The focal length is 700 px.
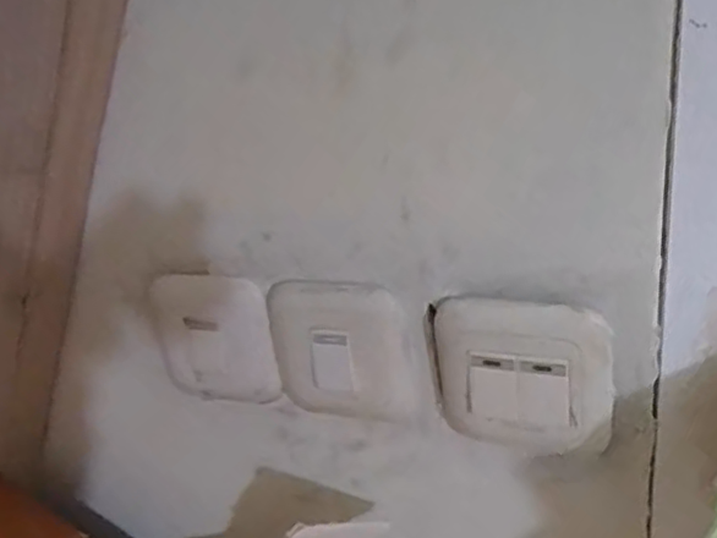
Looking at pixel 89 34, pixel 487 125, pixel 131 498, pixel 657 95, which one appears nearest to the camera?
pixel 657 95

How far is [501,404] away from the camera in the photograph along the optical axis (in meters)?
0.330

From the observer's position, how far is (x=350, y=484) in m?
0.414

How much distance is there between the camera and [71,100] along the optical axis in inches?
14.69

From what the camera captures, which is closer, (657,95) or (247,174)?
(657,95)

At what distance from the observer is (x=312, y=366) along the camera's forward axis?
373 mm

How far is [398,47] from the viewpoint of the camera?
31.0 cm

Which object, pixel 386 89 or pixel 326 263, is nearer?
pixel 386 89

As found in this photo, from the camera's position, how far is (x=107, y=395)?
0.474 metres

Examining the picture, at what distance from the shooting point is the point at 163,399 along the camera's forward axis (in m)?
0.461

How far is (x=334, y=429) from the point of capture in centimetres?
40.4

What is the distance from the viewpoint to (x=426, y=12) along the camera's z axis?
0.980 ft

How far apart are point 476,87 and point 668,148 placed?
0.082 m

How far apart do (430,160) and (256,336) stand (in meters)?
0.147

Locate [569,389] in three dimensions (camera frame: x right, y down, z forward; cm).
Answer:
(9.4, 5.4, 31.2)

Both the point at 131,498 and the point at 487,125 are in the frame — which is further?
the point at 131,498

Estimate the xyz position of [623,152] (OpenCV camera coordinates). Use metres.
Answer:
(0.109, -0.048, 0.287)

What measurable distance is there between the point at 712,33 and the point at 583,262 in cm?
10.3

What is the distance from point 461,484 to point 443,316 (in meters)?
0.099

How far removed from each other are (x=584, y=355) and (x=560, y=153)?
88mm

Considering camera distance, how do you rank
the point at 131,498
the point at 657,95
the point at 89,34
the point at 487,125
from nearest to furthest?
the point at 657,95 < the point at 487,125 < the point at 89,34 < the point at 131,498

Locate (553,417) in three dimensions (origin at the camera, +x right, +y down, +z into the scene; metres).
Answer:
(0.088, 0.067, 0.317)

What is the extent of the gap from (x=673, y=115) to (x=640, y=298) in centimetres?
7.8
